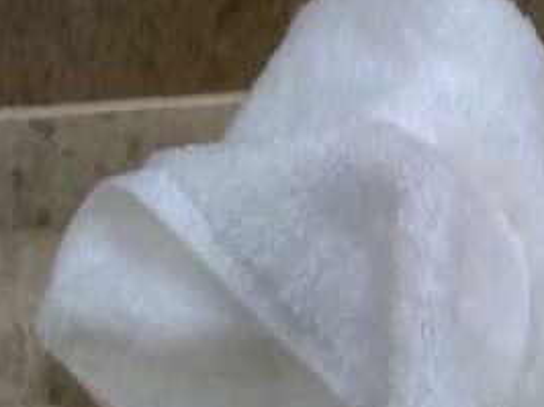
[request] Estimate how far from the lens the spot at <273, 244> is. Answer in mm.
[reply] 192 mm
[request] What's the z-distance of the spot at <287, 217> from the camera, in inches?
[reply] 7.6 in
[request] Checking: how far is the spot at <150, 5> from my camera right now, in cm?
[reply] 26.2 cm
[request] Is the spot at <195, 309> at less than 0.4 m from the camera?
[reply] Yes
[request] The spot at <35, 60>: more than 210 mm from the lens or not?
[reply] Yes
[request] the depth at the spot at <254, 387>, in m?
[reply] 0.208 m
